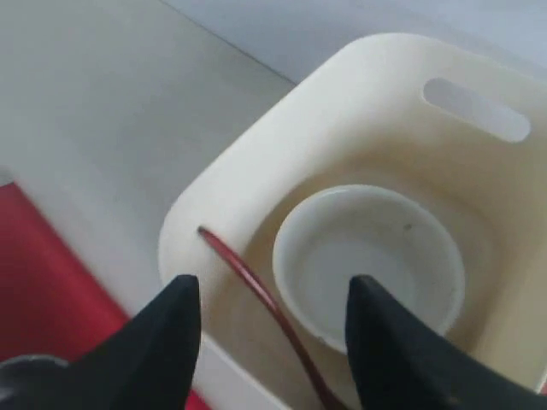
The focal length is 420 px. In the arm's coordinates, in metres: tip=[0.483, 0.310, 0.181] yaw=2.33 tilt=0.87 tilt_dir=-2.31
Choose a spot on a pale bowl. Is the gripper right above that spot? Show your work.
Pale bowl: at (367, 261)
Going straight down, the gripper lands at: (289, 376)
Error right in the image ≈ 0.064 m
Error up in the image ≈ 0.084 m
Image right, in the arm's axes = (cos(yaw), sin(yaw)) = (cos(2.33), sin(2.33)) = (-0.688, 0.725)
Image up, in the arm's axes = (-sin(yaw), cos(yaw)) = (-0.725, -0.688)
Move = error right × image right + error up × image up = 0.064 × (-0.688, 0.725) + 0.084 × (-0.725, -0.688) = (-0.105, -0.011) m
Target = tip + move = (0.483, 0.310) + (-0.105, -0.011) = (0.378, 0.299) m
Length of the move = √((-0.105)² + (-0.011)²) = 0.106 m
Lined up (within 0.02 m)? 0.106 ≥ 0.02, so no
